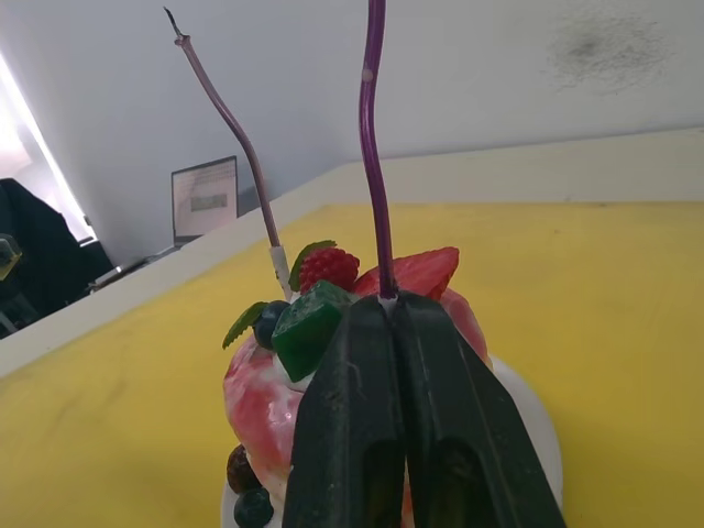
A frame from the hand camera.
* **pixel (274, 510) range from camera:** 14.7 centimeters.
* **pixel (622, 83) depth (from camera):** 51.6 centimeters.
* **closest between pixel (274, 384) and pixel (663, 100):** Pixel (274, 384).
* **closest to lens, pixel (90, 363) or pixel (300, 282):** Pixel (300, 282).
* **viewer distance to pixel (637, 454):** 14.4 centimeters.
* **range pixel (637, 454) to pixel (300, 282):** 12.9 centimeters.
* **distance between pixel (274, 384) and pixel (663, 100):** 58.1 centimeters.
